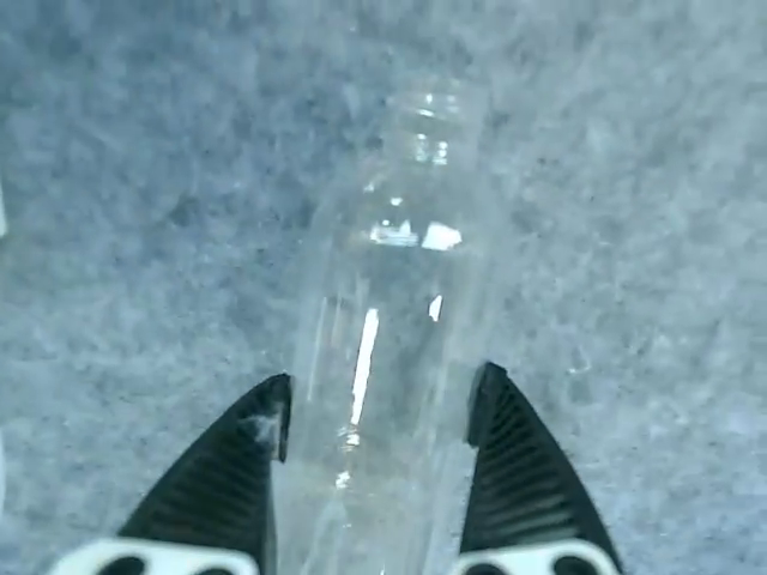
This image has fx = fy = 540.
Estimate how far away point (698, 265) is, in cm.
13.0
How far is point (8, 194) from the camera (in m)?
0.125
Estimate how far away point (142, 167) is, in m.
0.122
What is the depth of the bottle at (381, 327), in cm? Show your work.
Physical size ≈ 4.3 cm
Edge pixels: (302, 316), (479, 341)
Apparent size = √((479 - 302)² + (341 - 316)²) = 179 px
Distance = focal length × physical size / apparent size = 540 × 4.3 / 179 = 13.0 cm
